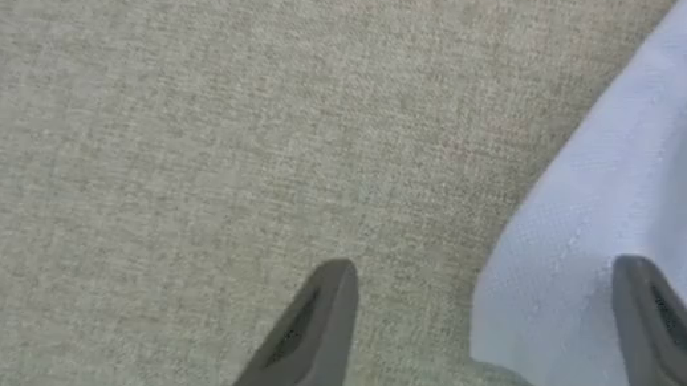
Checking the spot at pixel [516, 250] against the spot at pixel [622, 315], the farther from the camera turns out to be the spot at pixel [516, 250].
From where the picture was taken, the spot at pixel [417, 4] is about 150 millimeters away.
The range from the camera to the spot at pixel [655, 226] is 112 millimeters.
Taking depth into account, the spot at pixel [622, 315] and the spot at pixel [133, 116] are 116 millimeters apart.
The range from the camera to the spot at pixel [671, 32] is 125 millimeters.
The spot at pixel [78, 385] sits 144 millimeters from the camera.
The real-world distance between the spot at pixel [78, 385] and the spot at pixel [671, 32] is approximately 144 millimeters.
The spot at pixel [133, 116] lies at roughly 157 millimeters from the camera.
